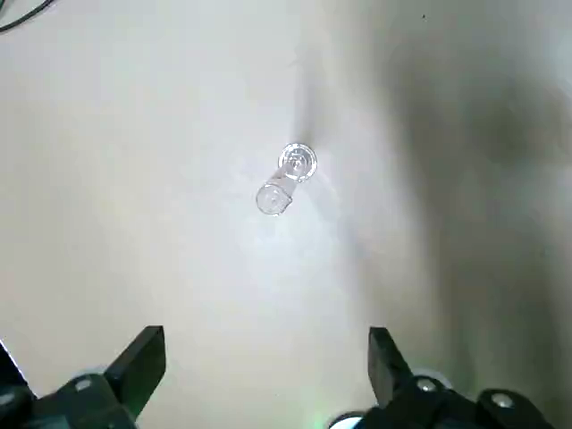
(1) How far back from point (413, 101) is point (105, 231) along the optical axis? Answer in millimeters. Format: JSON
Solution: {"result_mm": 123}
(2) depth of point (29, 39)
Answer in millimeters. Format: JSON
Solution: {"result_mm": 537}
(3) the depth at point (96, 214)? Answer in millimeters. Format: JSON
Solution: {"result_mm": 616}
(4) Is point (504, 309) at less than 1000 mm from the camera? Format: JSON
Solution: {"result": true}
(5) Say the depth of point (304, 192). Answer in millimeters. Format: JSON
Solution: {"result_mm": 561}
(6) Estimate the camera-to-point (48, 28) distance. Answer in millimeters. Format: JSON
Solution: {"result_mm": 529}
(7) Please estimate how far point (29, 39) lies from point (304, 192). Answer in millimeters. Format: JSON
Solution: {"result_mm": 491}
